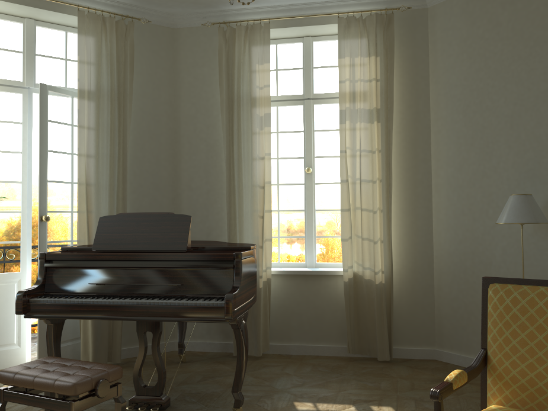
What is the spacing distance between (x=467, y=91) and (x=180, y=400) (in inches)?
145

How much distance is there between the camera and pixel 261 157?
17.3 ft

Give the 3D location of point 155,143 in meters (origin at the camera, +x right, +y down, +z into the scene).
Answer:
(-1.26, -0.66, 5.58)

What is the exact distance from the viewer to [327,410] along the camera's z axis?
149 inches

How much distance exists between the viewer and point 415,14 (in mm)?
5278

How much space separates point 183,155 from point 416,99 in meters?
2.50

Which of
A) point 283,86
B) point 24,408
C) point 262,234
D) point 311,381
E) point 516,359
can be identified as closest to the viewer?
point 516,359

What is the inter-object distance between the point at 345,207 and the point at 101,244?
240 centimetres

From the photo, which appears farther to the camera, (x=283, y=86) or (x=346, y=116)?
(x=283, y=86)

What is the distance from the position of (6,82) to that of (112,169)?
1306mm

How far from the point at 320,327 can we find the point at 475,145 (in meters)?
2.32

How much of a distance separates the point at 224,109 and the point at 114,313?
2632 mm

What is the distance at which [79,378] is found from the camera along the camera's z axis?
272 cm

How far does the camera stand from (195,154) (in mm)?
5653

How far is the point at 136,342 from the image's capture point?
17.7 ft

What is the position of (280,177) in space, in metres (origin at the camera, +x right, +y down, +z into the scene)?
(0.07, -0.30, 5.80)

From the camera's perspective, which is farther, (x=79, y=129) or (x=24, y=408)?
(x=79, y=129)

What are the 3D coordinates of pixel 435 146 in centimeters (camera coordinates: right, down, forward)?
(159, -58, 518)

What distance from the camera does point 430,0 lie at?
5.18 metres

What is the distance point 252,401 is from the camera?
4000 millimetres

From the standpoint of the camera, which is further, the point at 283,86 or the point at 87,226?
the point at 283,86

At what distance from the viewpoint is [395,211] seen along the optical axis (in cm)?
526

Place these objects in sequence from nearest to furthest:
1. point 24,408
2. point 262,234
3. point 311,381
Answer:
point 24,408 → point 311,381 → point 262,234
